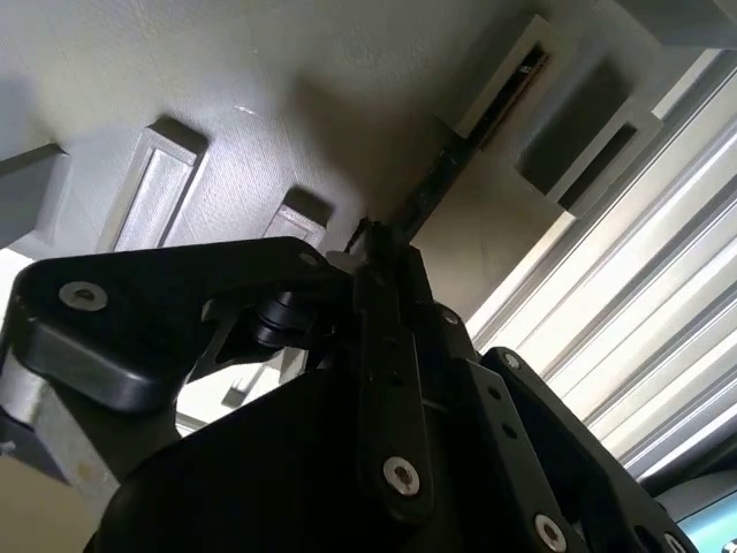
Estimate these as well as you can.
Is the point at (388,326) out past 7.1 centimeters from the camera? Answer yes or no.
yes
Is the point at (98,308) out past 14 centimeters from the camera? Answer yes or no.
no
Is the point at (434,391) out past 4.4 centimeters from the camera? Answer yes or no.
yes
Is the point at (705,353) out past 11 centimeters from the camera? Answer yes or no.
yes
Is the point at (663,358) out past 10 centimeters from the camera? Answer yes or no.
yes
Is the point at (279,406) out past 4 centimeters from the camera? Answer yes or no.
yes
